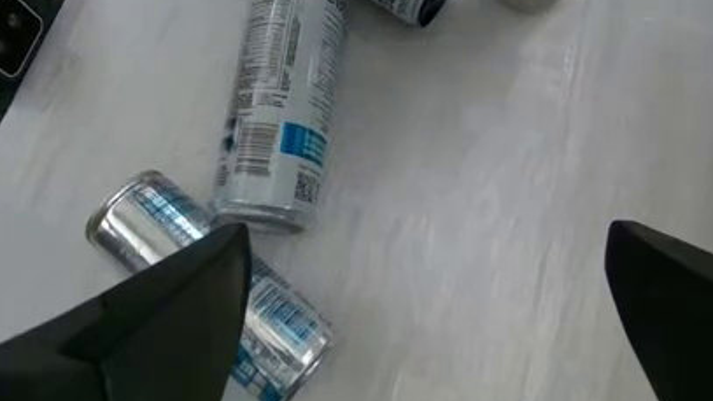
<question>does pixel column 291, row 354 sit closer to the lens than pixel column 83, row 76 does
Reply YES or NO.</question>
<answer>YES</answer>
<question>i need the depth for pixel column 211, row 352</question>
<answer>Approximately 0.088 meters.</answer>
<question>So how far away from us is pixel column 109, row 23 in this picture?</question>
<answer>Approximately 0.371 meters.</answer>
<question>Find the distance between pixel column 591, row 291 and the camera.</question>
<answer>Somewhere near 0.334 meters.</answer>
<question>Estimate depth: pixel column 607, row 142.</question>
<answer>Close to 0.353 meters.</answer>
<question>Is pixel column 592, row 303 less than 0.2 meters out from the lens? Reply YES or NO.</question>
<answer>NO</answer>
